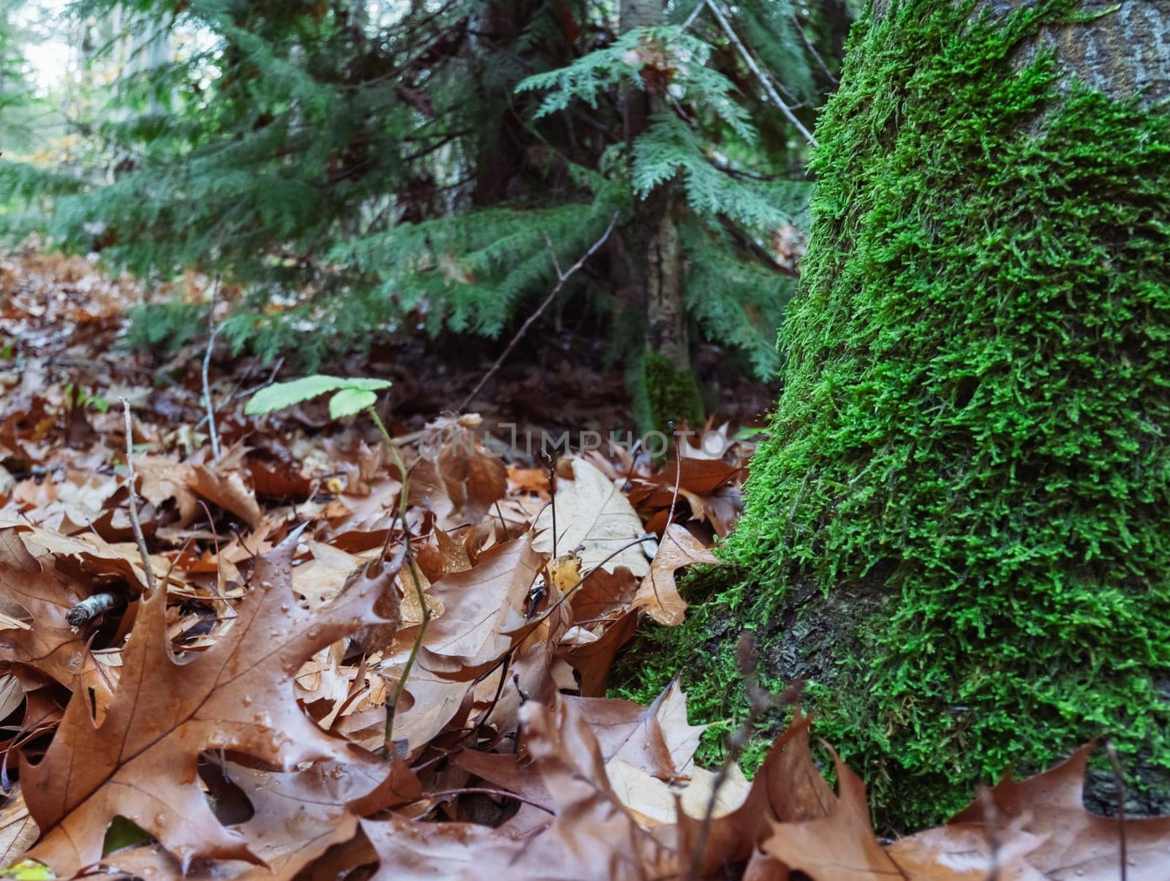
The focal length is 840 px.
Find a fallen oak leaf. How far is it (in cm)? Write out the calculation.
Position in the image: (189, 724)
Edges: (34, 854), (389, 577)
Size in pixels = sqrt((389 - 34)**2 + (854 - 577)**2) = 450 px
Physical size ~ 14.8 cm
Depth = focal length * physical size / size in pixels = 840 * 14.8 / 450 = 27.6 cm
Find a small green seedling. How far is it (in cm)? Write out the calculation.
Position in the image: (342, 409)
Edges: (317, 373), (395, 752)
Size in pixels = sqrt((395 - 317)**2 + (752 - 373)**2) = 387 px
Physical size ~ 17.9 cm
Depth = focal length * physical size / size in pixels = 840 * 17.9 / 387 = 38.9 cm
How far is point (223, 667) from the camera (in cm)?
28.5
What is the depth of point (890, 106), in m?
0.312
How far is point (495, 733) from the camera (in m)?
0.321
